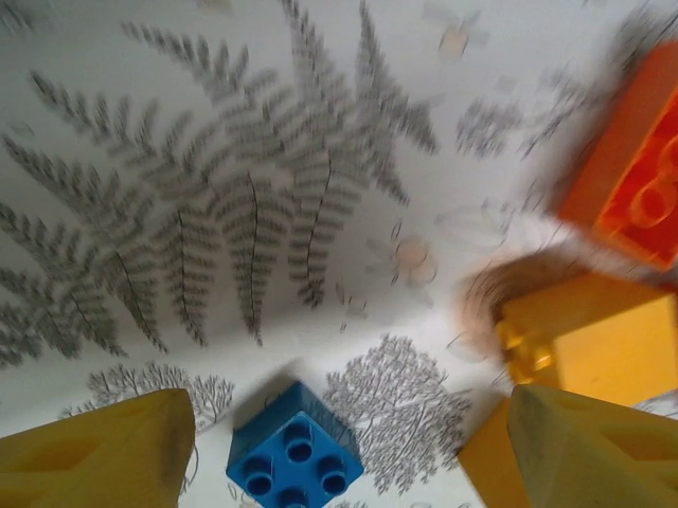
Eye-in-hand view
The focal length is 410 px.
A stop to keep the red-orange lego at (622, 200) from being dragged toward the gripper should go on which side of the red-orange lego at (622, 200), right or left, in the camera's view?
left
To wedge a folded napkin into the gap between the red-orange lego at (622, 200) and the blue lego at (295, 457), which side of the red-orange lego at (622, 200) should it go against, from the camera's view: right or left?
left
Starting at the yellow-orange lego at (594, 336) in the picture, which direction, right or left, leads horizontally to the blue lego at (295, 457)?
left
